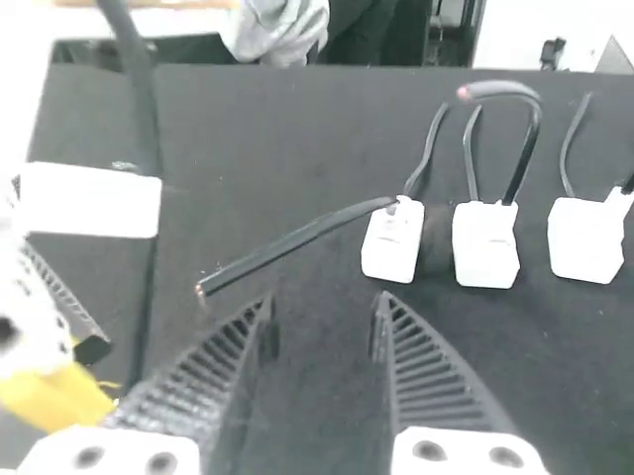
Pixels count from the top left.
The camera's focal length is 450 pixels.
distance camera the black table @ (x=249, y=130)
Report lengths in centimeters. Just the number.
34.7
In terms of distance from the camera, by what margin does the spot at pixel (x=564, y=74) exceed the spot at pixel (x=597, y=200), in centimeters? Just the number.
7.7
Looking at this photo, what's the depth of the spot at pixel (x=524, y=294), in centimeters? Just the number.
23.9
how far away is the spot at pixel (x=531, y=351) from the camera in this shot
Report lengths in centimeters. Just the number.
21.7
